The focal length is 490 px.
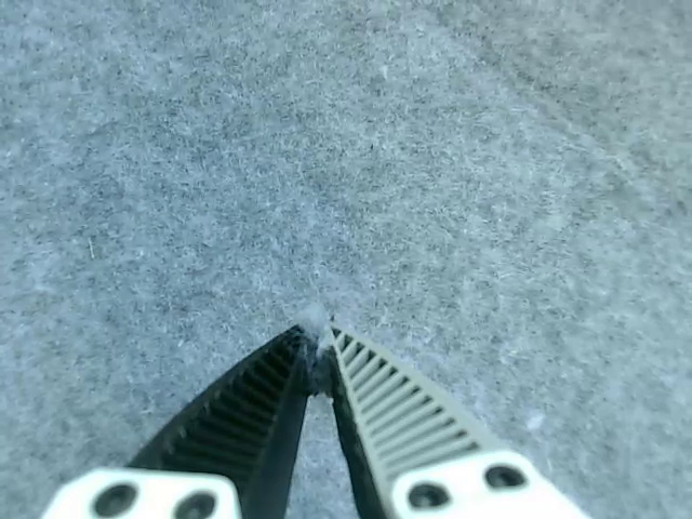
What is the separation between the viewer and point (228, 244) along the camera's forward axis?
0.176 meters

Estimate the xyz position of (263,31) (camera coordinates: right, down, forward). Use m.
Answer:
(-0.031, -0.087, 0.185)

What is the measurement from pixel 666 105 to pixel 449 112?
0.077 metres

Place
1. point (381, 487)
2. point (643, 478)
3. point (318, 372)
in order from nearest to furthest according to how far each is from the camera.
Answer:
point (381, 487) < point (318, 372) < point (643, 478)

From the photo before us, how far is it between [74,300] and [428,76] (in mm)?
152

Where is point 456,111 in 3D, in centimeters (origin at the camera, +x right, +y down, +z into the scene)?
(4.1, -5.4, 17.8)

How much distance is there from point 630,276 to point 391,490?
0.441 feet

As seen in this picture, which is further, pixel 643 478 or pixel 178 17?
pixel 178 17

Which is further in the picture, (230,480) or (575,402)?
(575,402)

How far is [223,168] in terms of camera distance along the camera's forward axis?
179 mm

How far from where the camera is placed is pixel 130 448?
0.168 meters

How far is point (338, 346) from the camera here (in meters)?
0.121

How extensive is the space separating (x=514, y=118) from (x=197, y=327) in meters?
0.136

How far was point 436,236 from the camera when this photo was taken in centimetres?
17.3

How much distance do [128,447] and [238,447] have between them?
104 mm

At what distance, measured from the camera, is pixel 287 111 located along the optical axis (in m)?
0.181

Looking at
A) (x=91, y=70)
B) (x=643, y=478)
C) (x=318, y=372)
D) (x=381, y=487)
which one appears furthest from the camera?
(x=91, y=70)

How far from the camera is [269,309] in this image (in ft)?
0.566

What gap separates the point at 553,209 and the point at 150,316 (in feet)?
0.483

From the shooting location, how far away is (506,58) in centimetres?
18.0

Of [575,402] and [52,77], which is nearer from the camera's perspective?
[575,402]

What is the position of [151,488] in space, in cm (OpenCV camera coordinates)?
(-2.9, 3.4, 7.3)

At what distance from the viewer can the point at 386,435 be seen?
0.089 metres
